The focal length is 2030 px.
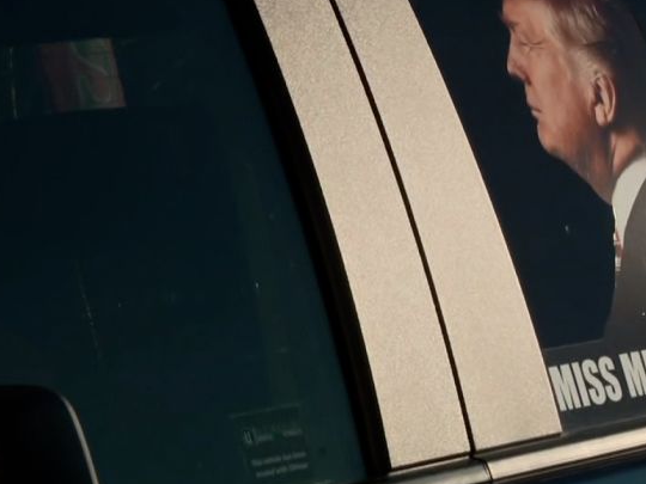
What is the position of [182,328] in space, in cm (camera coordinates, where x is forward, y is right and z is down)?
(205, -14, 9)

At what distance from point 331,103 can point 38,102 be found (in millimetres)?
313

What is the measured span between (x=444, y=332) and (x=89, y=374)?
40 cm

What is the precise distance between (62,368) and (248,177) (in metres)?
0.32

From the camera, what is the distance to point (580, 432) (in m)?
2.26

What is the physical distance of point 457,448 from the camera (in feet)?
7.03

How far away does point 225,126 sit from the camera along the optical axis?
217 cm

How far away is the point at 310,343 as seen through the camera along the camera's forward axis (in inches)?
83.5

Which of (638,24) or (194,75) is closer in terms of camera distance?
(194,75)

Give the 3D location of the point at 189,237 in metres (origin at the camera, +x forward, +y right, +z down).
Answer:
(2.10, -0.14, 0.00)

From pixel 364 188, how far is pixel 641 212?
0.48 m

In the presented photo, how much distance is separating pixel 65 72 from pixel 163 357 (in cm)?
32

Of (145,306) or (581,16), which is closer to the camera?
(145,306)

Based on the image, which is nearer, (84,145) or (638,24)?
(84,145)

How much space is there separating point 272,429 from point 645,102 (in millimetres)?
758

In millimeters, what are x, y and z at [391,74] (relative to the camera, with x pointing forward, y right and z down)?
(2225, 75, -184)

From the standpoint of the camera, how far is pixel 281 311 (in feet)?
6.97

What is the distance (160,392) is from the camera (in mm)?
2020

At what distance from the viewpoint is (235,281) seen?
6.93ft

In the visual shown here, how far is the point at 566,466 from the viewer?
2197mm

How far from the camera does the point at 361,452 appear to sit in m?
2.11
